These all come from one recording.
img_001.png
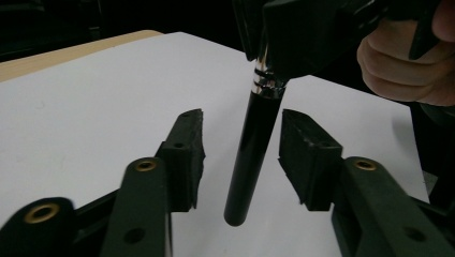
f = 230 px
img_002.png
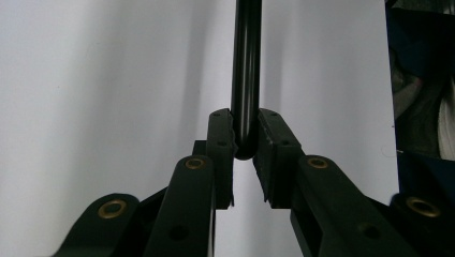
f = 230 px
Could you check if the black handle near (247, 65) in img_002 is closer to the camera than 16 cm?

yes

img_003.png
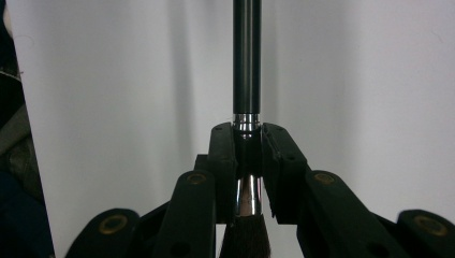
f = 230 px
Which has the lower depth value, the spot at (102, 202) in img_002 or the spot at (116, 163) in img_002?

spot at (102, 202) in img_002

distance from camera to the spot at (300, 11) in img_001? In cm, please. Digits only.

6.0

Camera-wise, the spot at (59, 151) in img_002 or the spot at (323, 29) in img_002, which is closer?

spot at (59, 151) in img_002

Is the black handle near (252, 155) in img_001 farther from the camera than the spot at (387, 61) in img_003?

no

